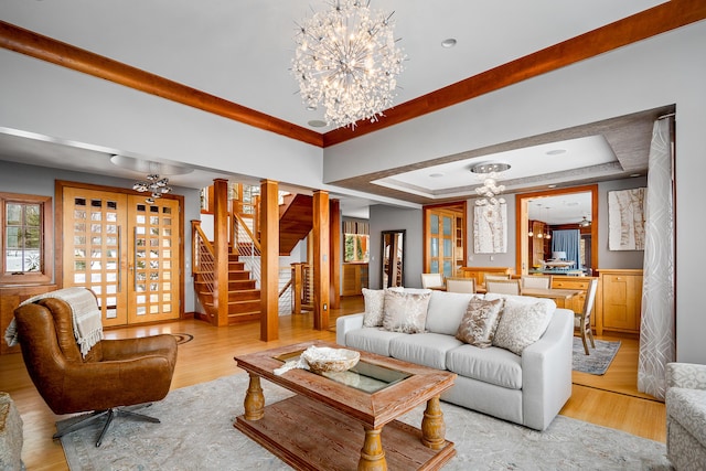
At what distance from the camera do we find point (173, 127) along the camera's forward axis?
4.18 m

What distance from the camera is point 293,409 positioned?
2.83m

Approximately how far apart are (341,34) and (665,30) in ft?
8.59

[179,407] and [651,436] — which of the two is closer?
[651,436]

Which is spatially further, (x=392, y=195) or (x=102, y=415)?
(x=392, y=195)

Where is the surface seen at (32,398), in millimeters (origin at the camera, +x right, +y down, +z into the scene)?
(-2944, 1500, 3285)

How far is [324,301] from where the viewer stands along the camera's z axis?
612cm

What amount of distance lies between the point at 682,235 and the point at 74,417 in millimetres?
5050

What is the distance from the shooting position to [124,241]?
6551 millimetres

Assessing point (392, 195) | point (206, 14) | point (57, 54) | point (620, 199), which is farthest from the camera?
point (392, 195)

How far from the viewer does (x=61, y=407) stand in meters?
2.37

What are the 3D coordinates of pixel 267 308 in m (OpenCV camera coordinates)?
(-1.27, 1.08, 5.31)

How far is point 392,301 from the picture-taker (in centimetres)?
399

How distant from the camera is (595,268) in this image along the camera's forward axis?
6273mm

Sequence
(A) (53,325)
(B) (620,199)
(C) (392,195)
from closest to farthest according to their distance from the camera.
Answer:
(A) (53,325) < (B) (620,199) < (C) (392,195)

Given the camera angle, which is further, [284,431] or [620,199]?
[620,199]

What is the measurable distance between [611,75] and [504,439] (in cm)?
313

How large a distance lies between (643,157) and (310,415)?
5.09 metres

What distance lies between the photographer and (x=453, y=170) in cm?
630

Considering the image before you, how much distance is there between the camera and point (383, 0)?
2.69 metres

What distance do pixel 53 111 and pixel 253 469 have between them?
3651 millimetres

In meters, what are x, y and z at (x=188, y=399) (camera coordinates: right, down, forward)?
(-1.48, 1.47, 3.20)

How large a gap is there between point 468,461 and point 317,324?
13.4ft
